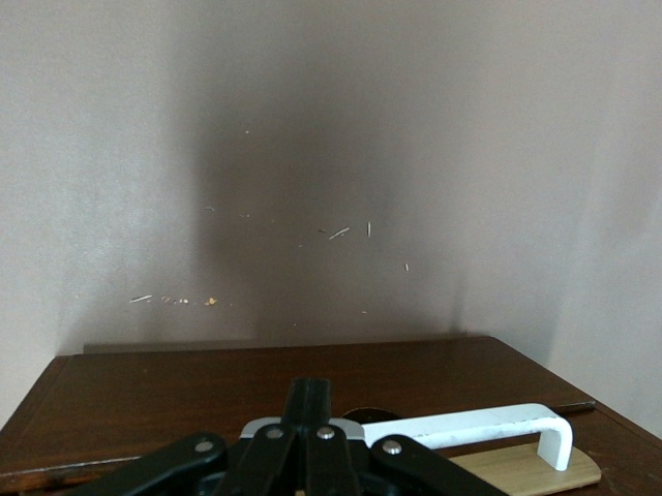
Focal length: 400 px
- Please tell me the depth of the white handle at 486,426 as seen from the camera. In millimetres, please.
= 160
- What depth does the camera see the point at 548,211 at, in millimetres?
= 362
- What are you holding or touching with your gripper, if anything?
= Nothing that can be seen
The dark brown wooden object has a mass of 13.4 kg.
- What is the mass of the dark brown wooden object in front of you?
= Its mass is 13.4 kg.
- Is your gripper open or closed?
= My gripper looks closed.
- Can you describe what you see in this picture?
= A black gripper is in front of a dark brown wooden object and a white handle with a pale wooden piece under it, with a plain grey surface dotted with small bits of debris beyond.
